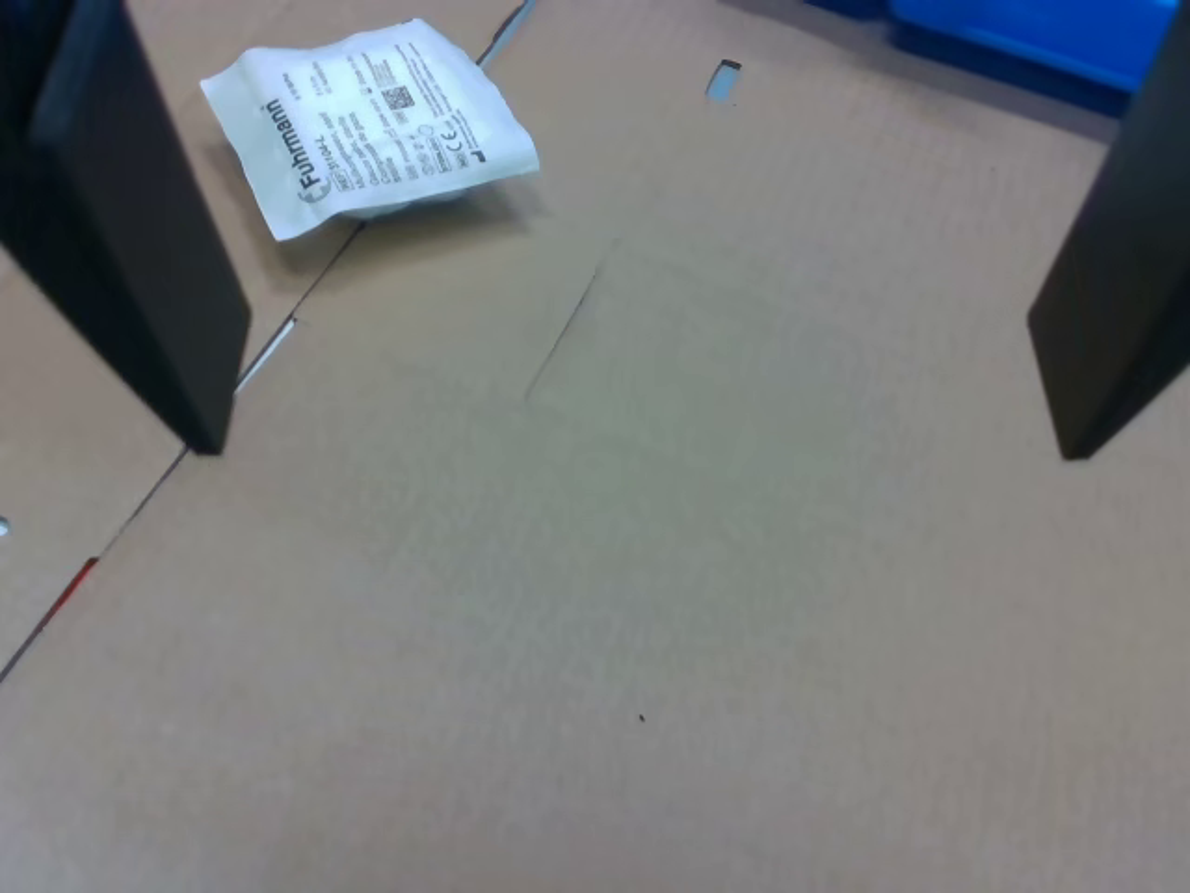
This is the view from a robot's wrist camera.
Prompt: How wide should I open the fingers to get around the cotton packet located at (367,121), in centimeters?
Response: Roughly 8.3 centimeters.

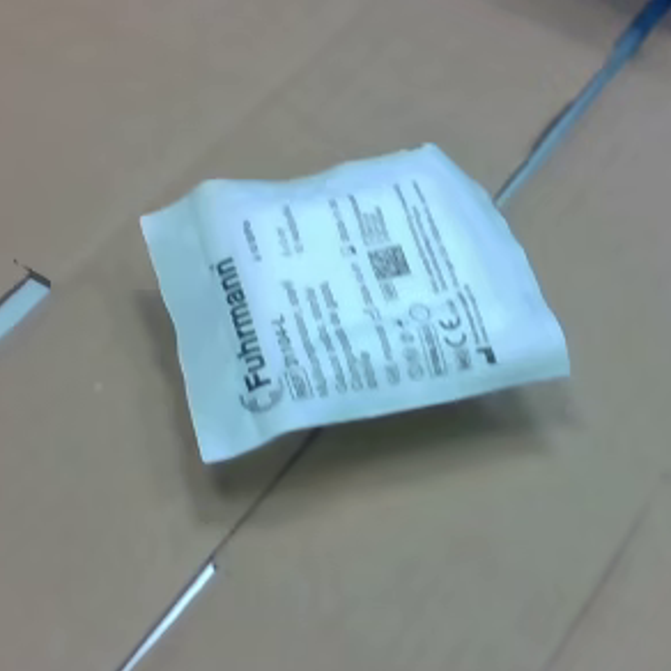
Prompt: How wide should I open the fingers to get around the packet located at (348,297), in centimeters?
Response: Roughly 8.4 centimeters.

